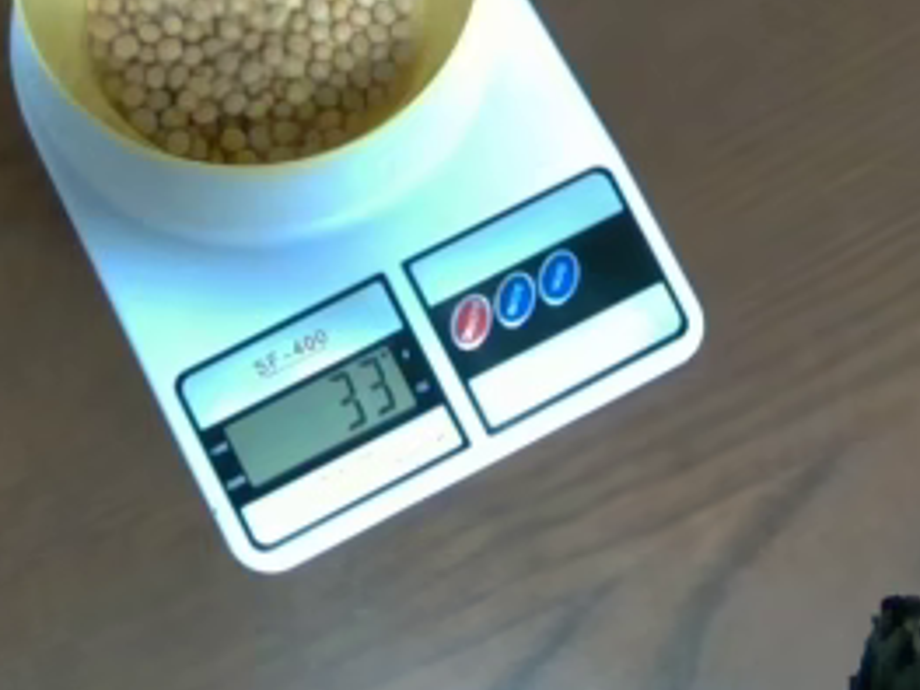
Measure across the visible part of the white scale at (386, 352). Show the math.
True size ≈ 15.0 cm
Edges: (139, 353), (599, 122)
Size in pixels = √((599 − 139)² + (353 − 122)²) = 515 px
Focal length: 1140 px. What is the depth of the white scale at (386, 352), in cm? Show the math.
Depth = focal length × true size / size in pixels = 1140 × 15.0 / 515 = 33.2 cm
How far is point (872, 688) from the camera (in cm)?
9.2
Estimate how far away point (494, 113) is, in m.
0.336
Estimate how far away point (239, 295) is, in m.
0.324
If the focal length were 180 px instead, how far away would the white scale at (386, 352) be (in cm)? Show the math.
Depth = focal length × true size / size in pixels = 180 × 15.0 / 515 = 5.2 cm
